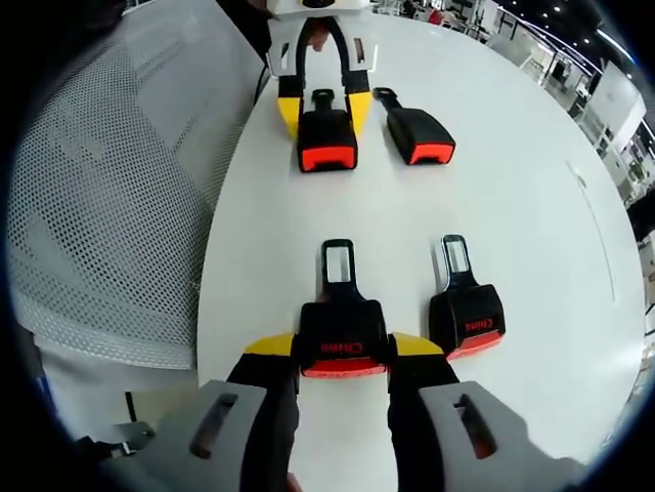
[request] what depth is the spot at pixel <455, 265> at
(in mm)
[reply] 141 mm
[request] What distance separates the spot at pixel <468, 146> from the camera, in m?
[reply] 0.209 m
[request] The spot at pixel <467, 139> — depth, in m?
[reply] 0.214 m
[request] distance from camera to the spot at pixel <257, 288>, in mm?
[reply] 143 mm
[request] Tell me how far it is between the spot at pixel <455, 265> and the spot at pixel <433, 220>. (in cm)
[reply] 4.3 cm
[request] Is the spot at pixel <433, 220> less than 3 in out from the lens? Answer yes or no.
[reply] No
